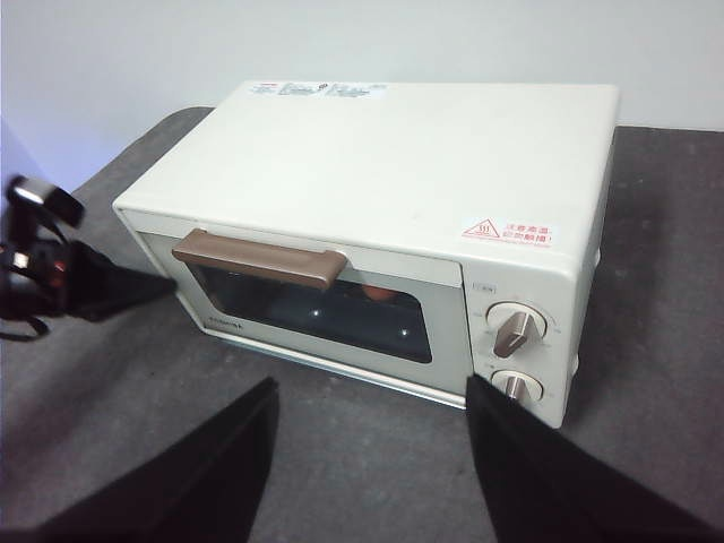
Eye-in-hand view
How far forward until the jaws are level with the oven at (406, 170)?
=> 0.264 m.
How much farther forward along the gripper's pointing direction is the egg than the fingertips?
=> 0.235 m.
Please check if the fingers are aligned to the oven within 0.04 m.
=> Yes.
